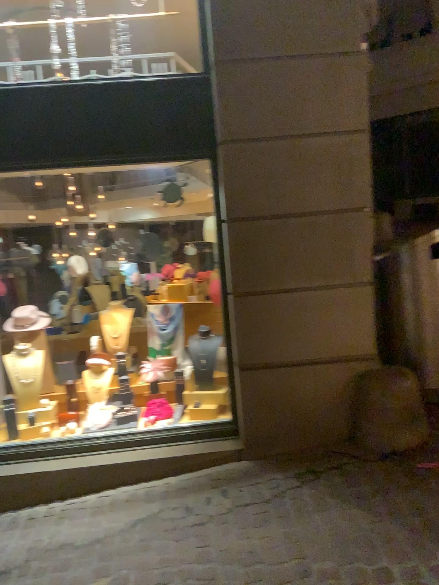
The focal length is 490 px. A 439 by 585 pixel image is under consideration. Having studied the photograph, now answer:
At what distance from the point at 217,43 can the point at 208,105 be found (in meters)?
0.36

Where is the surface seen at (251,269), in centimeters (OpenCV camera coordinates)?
(21, -10, 306)

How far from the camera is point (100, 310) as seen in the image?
408 cm

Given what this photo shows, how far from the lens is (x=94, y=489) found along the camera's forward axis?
3.12 meters

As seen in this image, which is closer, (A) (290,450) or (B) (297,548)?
(B) (297,548)

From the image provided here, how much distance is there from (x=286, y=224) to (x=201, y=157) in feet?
2.31

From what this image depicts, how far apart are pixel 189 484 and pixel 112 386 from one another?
3.53 feet

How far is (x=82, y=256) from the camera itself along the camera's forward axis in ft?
13.7

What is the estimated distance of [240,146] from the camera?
118 inches

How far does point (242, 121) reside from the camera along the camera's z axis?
298cm

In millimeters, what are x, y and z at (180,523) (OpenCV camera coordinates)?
(-202, 1269, 2604)

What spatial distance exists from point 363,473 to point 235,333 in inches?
43.5

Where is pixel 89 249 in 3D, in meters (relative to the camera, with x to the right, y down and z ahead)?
(-1.10, -0.32, 4.16)

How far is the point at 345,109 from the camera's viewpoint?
299 cm

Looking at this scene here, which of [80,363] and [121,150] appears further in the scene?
[80,363]

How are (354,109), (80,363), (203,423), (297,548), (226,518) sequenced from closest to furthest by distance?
1. (297,548)
2. (226,518)
3. (354,109)
4. (203,423)
5. (80,363)

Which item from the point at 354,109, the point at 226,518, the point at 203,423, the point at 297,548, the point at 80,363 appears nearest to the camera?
the point at 297,548

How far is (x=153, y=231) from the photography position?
324cm

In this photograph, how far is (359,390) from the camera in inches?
124

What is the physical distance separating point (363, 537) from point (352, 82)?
8.26 ft

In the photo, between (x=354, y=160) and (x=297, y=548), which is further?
(x=354, y=160)

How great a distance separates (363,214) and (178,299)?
4.81 feet

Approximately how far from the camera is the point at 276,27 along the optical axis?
2916 millimetres
